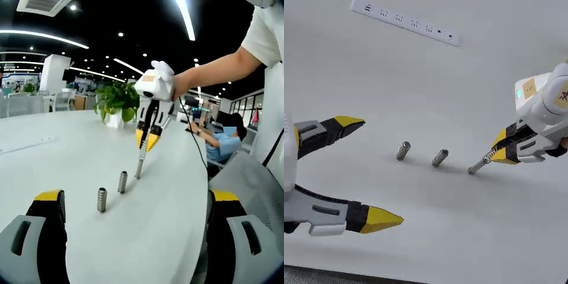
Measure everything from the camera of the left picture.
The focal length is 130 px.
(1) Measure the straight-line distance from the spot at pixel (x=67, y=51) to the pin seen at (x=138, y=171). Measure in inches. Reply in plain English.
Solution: The actual distance between the spot at pixel (x=67, y=51) and the pin seen at (x=138, y=171) is close to 237.3 inches.
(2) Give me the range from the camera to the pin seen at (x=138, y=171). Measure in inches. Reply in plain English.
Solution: The pin seen at (x=138, y=171) sits 13.0 inches from the camera.
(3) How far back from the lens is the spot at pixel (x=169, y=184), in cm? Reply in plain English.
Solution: The spot at pixel (x=169, y=184) appears at a camera distance of 34.0 centimetres.
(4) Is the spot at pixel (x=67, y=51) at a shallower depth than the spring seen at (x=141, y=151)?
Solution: no
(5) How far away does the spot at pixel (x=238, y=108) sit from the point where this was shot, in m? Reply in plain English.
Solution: The range from the camera to the spot at pixel (x=238, y=108) is 4.622 metres.
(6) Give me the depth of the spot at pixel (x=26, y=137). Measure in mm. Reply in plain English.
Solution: Relative to the camera, the spot at pixel (x=26, y=137) sits at a depth of 363 millimetres.
